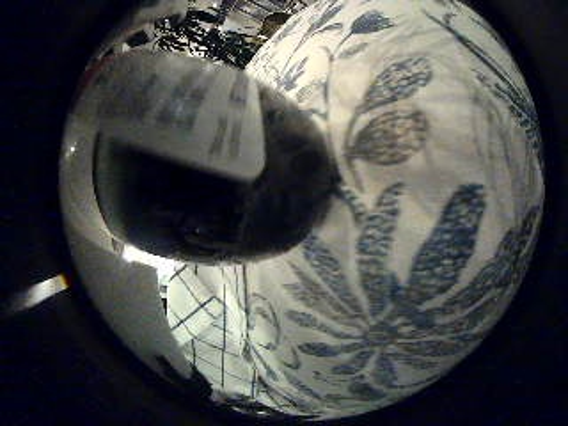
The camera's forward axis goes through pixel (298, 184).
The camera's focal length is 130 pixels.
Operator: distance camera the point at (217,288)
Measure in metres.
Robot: 0.13
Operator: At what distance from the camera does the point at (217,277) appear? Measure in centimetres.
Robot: 13
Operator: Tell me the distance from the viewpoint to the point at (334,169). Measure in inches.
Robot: 2
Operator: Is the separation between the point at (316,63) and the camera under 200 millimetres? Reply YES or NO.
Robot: YES
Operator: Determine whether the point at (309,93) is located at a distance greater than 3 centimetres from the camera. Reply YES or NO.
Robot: YES
